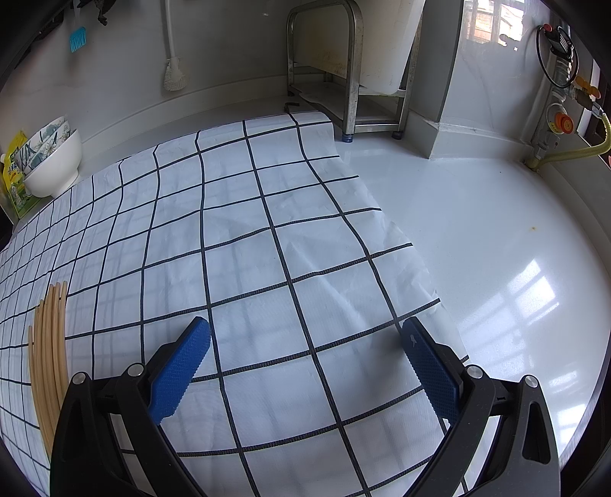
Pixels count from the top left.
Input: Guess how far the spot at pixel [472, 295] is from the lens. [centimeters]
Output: 13.7
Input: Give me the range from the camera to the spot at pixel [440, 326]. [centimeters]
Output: 12.1
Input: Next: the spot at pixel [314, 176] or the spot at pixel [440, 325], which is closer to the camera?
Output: spot at pixel [440, 325]
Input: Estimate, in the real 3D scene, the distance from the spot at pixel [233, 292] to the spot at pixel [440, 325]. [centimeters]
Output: 12.7
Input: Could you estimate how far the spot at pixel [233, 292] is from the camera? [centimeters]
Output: 13.5
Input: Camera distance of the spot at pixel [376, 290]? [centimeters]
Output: 13.5
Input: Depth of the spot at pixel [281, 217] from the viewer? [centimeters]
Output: 16.7
